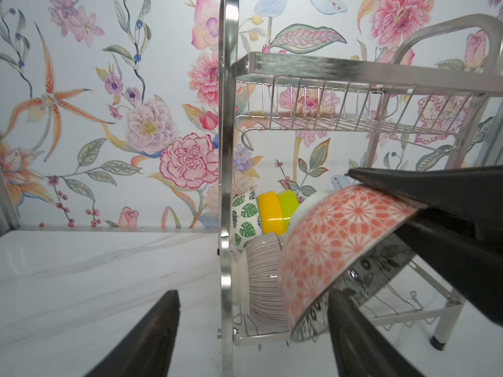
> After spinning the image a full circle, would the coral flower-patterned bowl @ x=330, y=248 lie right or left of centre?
right
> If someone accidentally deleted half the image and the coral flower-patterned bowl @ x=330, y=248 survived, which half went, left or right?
left
